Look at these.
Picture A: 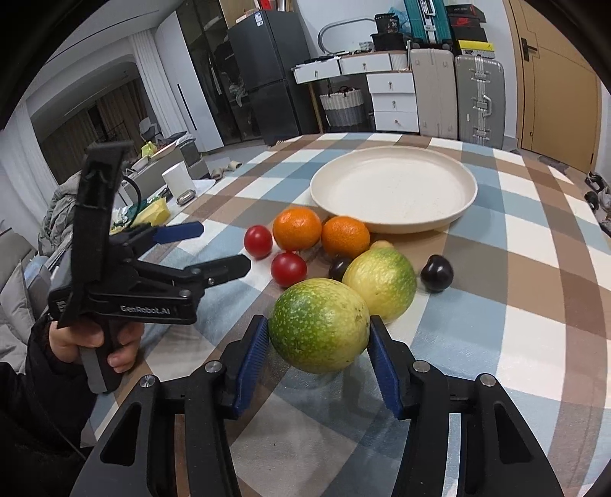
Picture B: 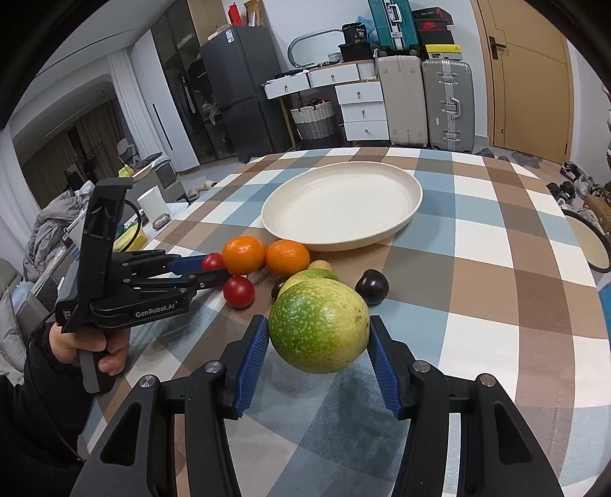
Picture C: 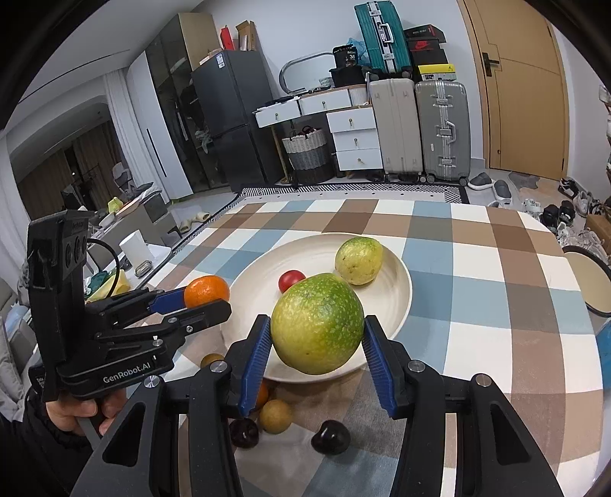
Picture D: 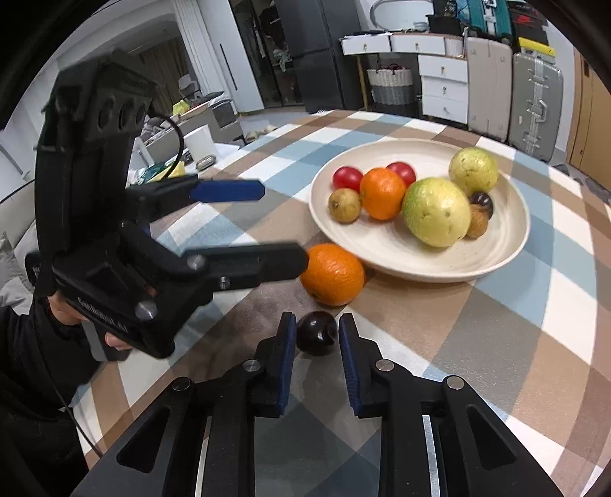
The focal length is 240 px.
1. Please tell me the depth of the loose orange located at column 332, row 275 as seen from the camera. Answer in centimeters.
I'd estimate 14.0 centimeters.
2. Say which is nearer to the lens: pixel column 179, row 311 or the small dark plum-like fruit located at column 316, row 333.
The nearer one is pixel column 179, row 311.
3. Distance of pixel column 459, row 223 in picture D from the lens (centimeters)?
Depth: 14.1 centimeters.
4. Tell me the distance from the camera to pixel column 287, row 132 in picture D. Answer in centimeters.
It's about 45.1 centimeters away.
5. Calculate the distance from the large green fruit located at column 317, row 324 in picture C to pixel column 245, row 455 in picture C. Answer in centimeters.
Roughly 16.1 centimeters.
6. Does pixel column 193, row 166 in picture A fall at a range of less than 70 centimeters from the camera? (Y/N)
N
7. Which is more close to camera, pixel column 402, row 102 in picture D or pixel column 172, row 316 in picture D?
Pixel column 172, row 316 in picture D, it seems.
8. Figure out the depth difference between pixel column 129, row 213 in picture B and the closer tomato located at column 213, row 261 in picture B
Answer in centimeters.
That's about 82.8 centimeters.
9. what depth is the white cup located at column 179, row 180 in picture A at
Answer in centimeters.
71.6 centimeters or so.
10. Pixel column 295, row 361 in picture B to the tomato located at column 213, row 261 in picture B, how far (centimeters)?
Roughly 16.3 centimeters in a straight line.
